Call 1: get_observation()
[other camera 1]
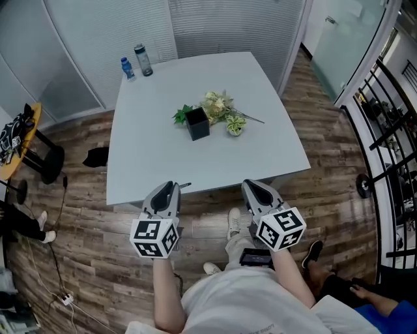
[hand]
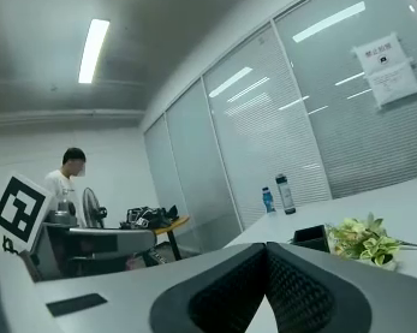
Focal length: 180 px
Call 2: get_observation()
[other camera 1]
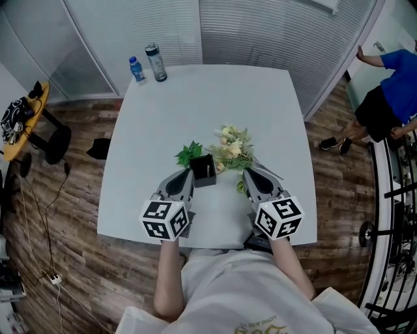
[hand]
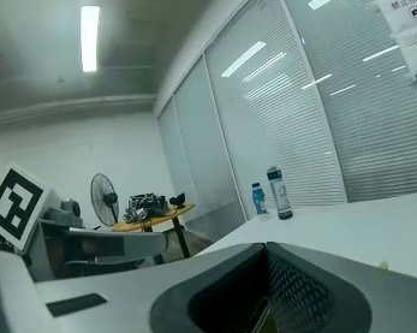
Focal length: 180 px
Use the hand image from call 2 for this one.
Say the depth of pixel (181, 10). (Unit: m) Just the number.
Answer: 2.23
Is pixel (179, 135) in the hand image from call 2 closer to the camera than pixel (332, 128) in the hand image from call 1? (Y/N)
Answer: N
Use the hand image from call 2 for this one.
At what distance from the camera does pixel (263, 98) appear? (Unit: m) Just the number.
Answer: 1.29
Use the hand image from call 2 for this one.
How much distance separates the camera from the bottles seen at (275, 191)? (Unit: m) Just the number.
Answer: 0.81
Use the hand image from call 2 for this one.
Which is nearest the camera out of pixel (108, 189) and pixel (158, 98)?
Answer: pixel (108, 189)
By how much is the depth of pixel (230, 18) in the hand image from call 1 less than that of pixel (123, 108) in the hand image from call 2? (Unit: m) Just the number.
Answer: 1.95
